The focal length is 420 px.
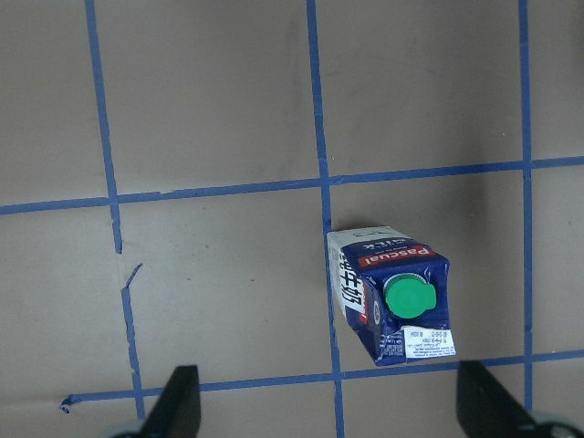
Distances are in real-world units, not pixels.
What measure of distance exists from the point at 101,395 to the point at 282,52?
1.535 ft

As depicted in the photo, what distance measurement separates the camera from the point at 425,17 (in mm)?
473

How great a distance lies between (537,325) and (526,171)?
0.193 meters

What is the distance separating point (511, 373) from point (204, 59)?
53.2 cm

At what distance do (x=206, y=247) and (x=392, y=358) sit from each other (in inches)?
10.55

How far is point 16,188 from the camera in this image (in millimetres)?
487

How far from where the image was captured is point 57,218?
1.617 feet

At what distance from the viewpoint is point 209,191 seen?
0.492 m

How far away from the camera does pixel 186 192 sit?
0.492 metres

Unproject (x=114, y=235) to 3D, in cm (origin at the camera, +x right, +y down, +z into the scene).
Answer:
(-21.5, 2.3, 49.7)

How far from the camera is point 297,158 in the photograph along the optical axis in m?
0.490

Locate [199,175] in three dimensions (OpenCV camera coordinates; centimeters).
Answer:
(-11.4, -4.7, 49.0)

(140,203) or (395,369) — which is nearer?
(140,203)

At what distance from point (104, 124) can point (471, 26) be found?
0.431 meters

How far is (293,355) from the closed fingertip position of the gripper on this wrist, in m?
0.377

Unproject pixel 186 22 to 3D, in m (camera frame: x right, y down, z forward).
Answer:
(-0.123, -0.215, 0.468)

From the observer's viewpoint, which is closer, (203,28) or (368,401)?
(203,28)

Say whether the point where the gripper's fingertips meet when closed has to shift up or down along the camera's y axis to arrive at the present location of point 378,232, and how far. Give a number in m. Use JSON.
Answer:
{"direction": "up", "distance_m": 0.044}

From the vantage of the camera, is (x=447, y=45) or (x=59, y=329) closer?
(x=447, y=45)

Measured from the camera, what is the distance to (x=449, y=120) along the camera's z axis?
0.488m

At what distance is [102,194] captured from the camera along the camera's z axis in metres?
0.490

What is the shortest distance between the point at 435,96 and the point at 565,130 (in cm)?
16.0

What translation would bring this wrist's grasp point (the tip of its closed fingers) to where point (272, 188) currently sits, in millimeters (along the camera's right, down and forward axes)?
(-40, -93, 334)

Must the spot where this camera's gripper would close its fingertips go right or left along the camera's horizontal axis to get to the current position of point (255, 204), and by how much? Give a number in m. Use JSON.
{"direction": "left", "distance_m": 0.061}

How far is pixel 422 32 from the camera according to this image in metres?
0.475
